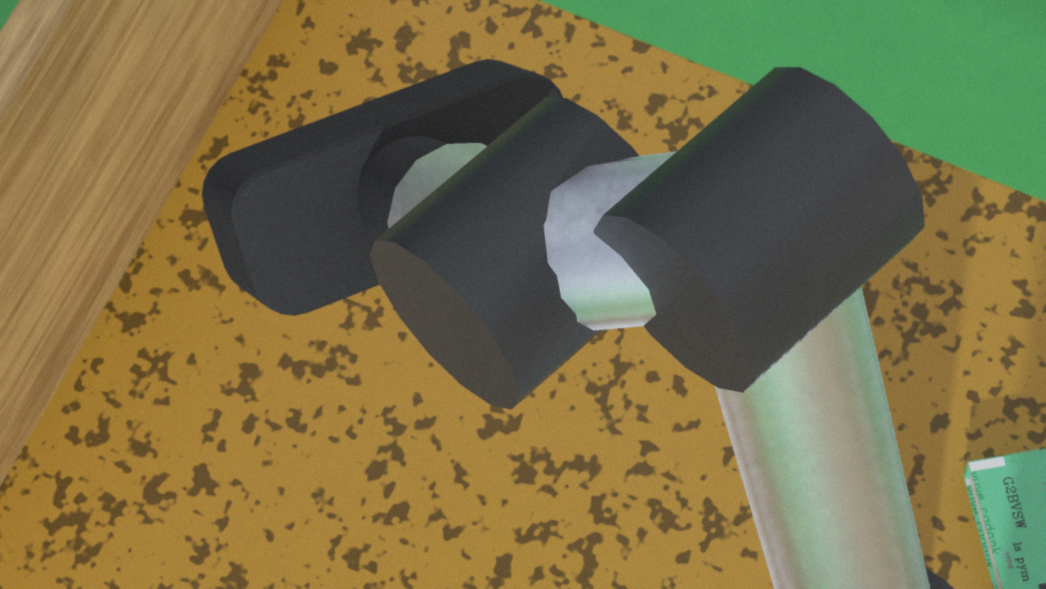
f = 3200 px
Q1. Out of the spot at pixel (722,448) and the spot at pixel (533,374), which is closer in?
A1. spot at pixel (533,374)

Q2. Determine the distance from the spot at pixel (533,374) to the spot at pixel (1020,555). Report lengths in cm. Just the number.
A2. 46

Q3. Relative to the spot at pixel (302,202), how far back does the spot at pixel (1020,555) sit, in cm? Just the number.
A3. 26

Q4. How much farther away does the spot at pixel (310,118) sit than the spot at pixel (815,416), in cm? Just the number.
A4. 50

